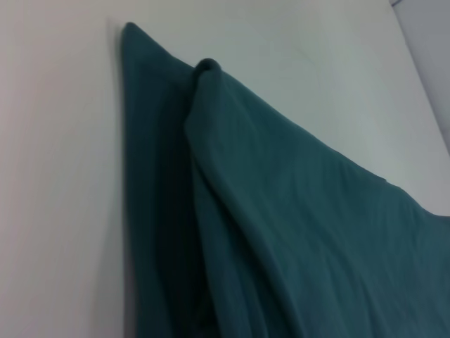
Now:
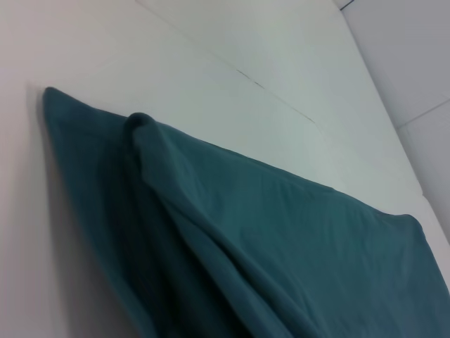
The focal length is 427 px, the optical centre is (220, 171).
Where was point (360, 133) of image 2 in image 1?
[408, 128]
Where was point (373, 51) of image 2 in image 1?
[423, 50]
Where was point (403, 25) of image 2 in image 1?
out of view
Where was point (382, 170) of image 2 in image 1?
[428, 168]
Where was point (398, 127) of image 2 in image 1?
[443, 129]
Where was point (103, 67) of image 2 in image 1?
[177, 16]
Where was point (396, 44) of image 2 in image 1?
[448, 43]
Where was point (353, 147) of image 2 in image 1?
[402, 141]
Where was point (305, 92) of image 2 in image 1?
[359, 78]
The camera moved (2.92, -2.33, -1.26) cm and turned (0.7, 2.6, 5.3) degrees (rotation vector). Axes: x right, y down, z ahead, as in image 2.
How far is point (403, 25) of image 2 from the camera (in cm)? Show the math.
Match in image 1: out of view, so can't triangulate
Estimated depth ~ 103.1 cm
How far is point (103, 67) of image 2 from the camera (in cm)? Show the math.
Match in image 1: (177, 16)
Lens distortion: small
Corrected for the turn = (177, 16) rotated by (-0.7, -2.6, -5.3) degrees = (144, 26)
Parallax in x = 144 - 103 = 41 px
Pixels from centre = 144 - 220 = -76 px
Depth = (focal length * move right - pixels from centre * move ahead) / parallax = (427 * 2.92 - (-76) * (-1.26)) / 41 = (1246.84 - 95.76) / 41 = 1151.08 / 41 = 28.1 cm
